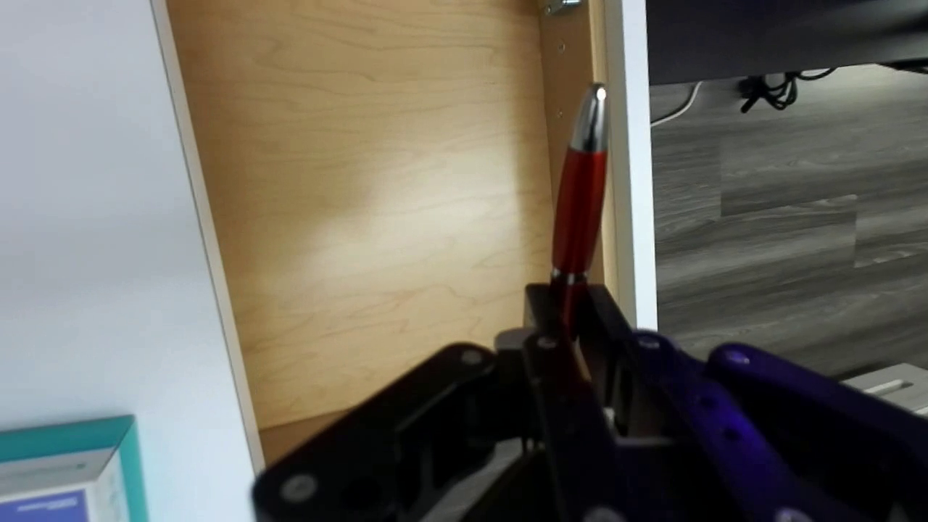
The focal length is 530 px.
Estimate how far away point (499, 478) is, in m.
0.090
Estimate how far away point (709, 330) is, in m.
1.614
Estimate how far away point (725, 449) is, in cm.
8.5
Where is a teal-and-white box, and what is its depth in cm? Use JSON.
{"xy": [69, 462], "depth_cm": 22.4}
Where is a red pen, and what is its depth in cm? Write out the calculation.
Pixel: (578, 214)
Edges: (556, 206), (601, 212)
Size in the image = √((601 − 556)² + (212 − 206)²) = 45 px
Real size ≈ 1.3 cm
Distance = focal length × real size / size in the image = 530 × 1.3 / 45 = 15.3 cm
